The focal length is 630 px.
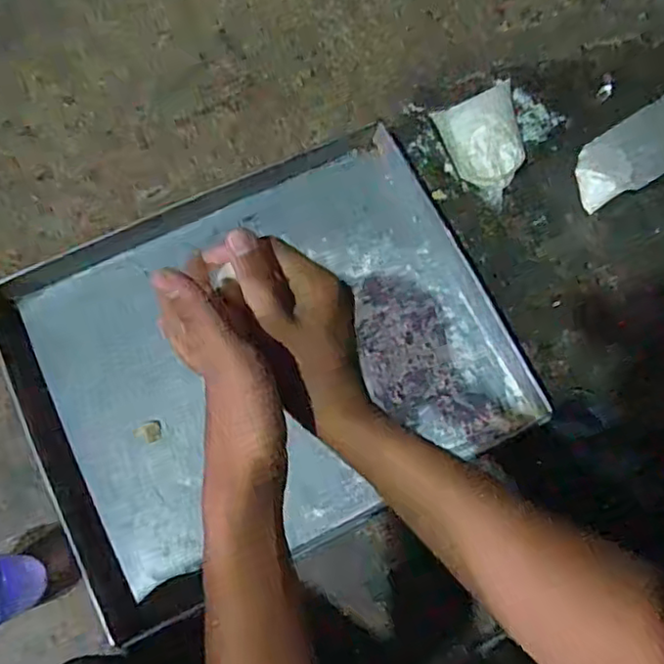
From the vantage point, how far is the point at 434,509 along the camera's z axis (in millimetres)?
368

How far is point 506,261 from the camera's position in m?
0.80

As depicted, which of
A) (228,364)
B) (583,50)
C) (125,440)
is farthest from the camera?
(583,50)

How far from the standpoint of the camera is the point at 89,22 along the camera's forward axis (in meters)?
0.90

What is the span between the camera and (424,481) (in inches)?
14.54

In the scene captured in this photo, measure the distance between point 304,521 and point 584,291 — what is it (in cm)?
44.6

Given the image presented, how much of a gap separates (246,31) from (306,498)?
645mm

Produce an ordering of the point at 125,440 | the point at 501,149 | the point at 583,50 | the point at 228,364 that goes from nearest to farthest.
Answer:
the point at 228,364, the point at 125,440, the point at 501,149, the point at 583,50

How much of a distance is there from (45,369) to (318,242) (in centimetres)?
35.5

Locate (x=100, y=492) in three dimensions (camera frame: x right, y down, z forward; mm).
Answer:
(-256, 177, 701)

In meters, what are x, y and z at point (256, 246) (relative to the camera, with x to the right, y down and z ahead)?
(-0.046, -0.052, 0.387)

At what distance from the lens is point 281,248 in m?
0.41

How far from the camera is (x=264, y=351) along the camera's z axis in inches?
15.72

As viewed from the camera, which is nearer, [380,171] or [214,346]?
[214,346]

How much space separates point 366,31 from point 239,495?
78.4cm

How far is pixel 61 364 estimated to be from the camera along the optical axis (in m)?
0.73

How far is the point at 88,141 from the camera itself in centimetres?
84.1

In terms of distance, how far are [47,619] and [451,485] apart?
0.56 metres

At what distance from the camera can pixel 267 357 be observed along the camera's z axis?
397mm

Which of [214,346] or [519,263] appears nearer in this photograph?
[214,346]

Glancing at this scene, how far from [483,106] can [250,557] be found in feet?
2.13

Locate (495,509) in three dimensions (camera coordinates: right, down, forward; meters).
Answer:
(0.092, 0.101, 0.356)

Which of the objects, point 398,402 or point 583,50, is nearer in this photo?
point 398,402
